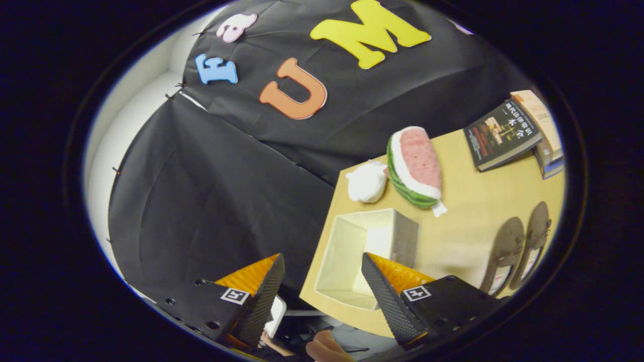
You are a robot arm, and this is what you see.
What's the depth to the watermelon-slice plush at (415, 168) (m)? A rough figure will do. 0.38 m
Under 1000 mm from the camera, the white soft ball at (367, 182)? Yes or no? Yes
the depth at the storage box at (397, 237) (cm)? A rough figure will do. 32 cm
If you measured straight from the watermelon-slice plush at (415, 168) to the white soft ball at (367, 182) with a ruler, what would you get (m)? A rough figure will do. 0.20 m
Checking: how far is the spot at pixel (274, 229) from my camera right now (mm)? 1016 mm
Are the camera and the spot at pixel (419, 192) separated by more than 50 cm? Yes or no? No
